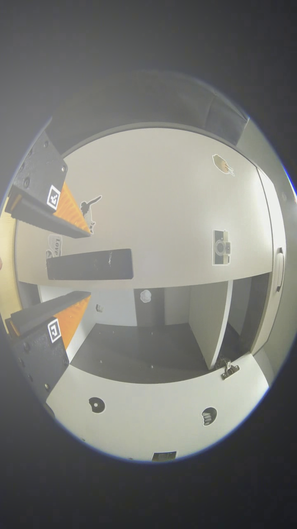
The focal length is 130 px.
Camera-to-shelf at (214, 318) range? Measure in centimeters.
23.5 centimeters
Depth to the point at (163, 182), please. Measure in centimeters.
14.4 centimeters
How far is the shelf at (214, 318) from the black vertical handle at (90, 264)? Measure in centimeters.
28.4 centimeters
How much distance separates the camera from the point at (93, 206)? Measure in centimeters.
15.4 centimeters
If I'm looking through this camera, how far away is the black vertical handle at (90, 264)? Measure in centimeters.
12.4 centimeters
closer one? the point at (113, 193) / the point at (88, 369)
The point at (113, 193)
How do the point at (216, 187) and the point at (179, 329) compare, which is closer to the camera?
The point at (216, 187)
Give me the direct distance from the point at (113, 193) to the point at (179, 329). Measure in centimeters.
44.8 centimeters
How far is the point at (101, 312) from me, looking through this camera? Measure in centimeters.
46.2 centimeters
